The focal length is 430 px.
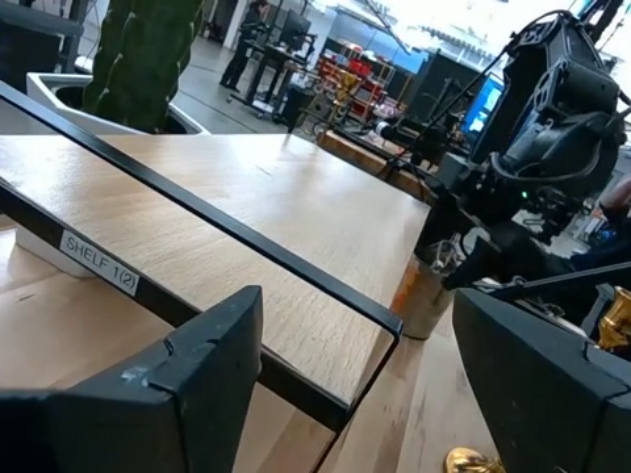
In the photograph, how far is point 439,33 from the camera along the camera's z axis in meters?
2.92

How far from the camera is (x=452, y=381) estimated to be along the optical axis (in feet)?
1.52

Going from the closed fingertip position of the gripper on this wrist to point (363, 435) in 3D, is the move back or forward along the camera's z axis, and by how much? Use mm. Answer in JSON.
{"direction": "forward", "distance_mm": 228}

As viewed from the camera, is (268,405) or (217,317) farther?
(268,405)

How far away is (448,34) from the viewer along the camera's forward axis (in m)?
2.90

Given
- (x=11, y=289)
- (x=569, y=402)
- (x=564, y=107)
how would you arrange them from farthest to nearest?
(x=564, y=107) > (x=11, y=289) > (x=569, y=402)

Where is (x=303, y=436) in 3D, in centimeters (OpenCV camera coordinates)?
(-0.9, 14.7, 31.0)

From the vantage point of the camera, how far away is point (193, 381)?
6.3cm

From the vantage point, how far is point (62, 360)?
286mm

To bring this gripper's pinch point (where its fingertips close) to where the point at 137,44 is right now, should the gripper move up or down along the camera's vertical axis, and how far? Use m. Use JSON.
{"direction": "up", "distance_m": 0.163}

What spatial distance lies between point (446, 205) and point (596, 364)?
0.48m

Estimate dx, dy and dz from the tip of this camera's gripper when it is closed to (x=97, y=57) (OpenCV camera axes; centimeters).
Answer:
(-17.8, -15.7, 21.6)

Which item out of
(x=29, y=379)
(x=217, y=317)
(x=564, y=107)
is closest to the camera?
(x=217, y=317)

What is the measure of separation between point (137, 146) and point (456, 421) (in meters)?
0.37

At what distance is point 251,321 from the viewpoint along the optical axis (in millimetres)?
92

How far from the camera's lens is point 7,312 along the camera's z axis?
0.30 meters

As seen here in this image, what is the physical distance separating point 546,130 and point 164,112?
0.35 meters

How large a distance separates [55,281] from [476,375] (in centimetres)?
35.4

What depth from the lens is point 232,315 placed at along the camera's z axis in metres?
0.09

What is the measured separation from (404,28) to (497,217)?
2.97 metres

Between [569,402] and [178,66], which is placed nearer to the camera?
[569,402]

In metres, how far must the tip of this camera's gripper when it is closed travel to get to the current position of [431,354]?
0.43

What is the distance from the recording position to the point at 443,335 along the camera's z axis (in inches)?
22.07

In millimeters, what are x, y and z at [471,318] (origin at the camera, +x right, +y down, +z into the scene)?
(35, 19, 95)

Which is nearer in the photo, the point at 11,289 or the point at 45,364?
the point at 45,364

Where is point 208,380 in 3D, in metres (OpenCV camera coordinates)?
(-0.017, 0.023, 0.068)

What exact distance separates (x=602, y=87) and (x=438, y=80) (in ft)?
5.40
